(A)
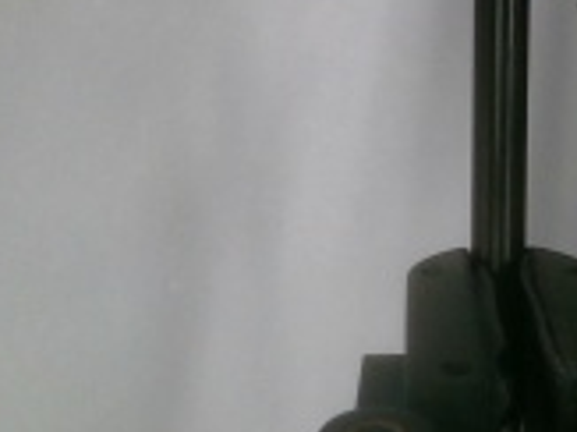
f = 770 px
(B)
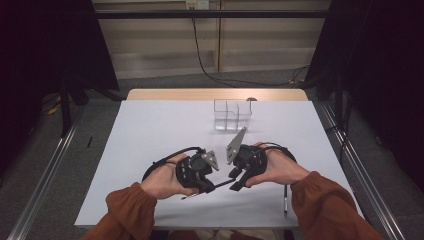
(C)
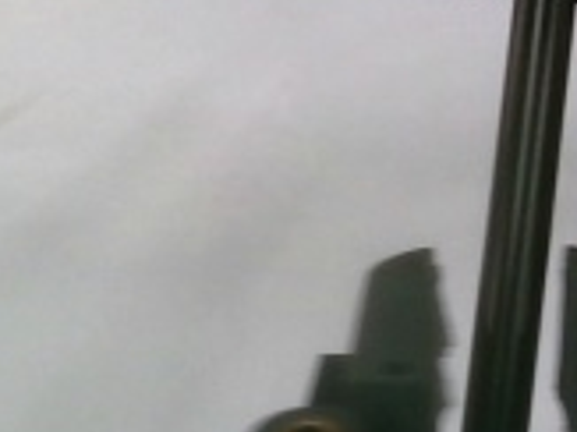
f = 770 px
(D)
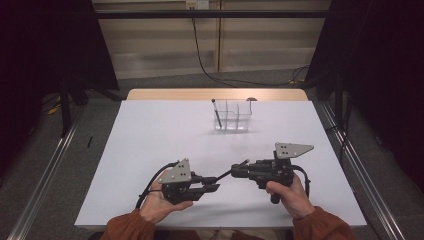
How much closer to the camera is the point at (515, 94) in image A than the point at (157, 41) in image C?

35.7 cm

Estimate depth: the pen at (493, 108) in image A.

8.2 cm

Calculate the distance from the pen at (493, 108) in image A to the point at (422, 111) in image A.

11.7 cm

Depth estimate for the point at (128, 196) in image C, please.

31.8 cm

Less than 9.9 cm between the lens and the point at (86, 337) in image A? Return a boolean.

False

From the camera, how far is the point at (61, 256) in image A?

19.5 cm

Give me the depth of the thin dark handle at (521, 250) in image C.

7.9 cm

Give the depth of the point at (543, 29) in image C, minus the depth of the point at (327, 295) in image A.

-9.1 cm

